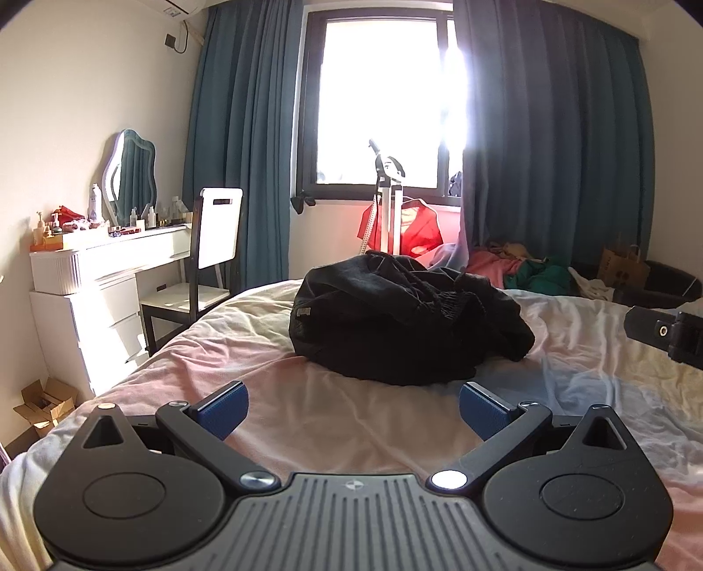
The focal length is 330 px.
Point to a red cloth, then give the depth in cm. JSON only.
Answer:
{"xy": [422, 233], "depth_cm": 150.0}

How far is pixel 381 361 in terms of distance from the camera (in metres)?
0.439

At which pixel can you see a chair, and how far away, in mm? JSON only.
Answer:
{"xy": [218, 233], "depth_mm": 1395}

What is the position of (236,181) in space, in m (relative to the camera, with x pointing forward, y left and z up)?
(1.865, 0.745, 0.786)

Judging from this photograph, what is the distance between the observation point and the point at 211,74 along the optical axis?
1.632 m

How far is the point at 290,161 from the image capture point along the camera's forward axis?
1776 millimetres

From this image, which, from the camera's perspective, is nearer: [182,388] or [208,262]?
[182,388]

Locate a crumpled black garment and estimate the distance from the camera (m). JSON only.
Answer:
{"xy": [404, 325], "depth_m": 0.428}

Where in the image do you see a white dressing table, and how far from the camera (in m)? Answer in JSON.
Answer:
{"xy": [101, 281], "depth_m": 0.953}

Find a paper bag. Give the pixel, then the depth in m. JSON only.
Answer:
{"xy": [624, 264], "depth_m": 1.364}

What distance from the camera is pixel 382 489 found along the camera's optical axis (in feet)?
0.190

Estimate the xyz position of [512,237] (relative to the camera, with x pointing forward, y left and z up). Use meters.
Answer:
(1.663, -0.875, 0.388)

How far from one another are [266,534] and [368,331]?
1.316 ft

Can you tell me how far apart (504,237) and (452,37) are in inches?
53.96

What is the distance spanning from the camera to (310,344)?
496mm

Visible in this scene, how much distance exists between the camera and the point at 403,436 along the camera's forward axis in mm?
336

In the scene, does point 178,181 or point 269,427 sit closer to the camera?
point 269,427

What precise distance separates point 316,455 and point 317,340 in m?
0.207

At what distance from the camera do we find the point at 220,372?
1.438 feet

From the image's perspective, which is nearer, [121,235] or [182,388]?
[182,388]

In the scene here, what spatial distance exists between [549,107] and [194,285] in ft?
6.925

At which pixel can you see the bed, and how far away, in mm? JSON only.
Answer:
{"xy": [308, 422], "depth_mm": 355}

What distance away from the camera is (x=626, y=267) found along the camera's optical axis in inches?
53.38
